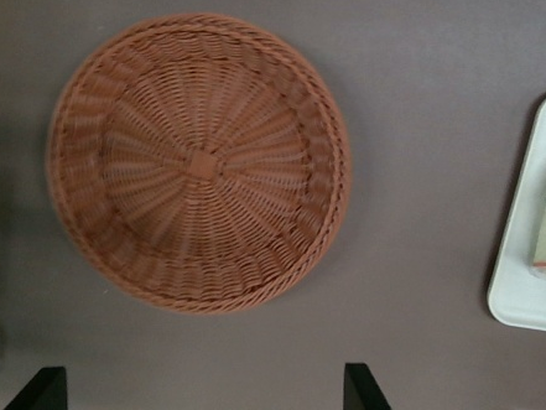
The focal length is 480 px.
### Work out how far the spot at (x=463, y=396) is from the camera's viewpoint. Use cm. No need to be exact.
Around 58 cm.

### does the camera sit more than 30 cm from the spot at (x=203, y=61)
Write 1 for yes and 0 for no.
1

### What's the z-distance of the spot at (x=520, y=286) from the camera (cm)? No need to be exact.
Its depth is about 54 cm.

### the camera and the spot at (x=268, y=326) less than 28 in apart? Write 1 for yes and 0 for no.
1

